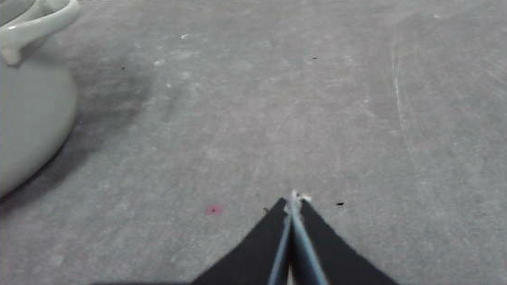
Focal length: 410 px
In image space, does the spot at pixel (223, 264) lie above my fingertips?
No.
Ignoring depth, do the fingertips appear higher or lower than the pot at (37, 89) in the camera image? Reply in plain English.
The fingertips are lower in the camera image.
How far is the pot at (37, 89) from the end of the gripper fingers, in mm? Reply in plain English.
I estimate 258 mm.
